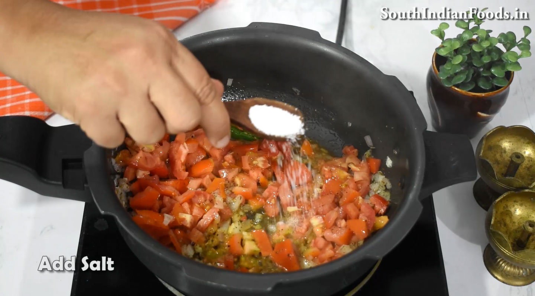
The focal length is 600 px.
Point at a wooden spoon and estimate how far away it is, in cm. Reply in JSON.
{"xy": [243, 113], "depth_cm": 47.3}
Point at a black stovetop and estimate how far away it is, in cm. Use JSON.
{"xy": [137, 280], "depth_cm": 42.3}
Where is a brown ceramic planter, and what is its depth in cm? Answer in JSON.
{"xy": [462, 105], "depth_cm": 46.1}
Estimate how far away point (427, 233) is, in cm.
44.1
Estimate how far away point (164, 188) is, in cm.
44.4
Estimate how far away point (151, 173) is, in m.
0.451
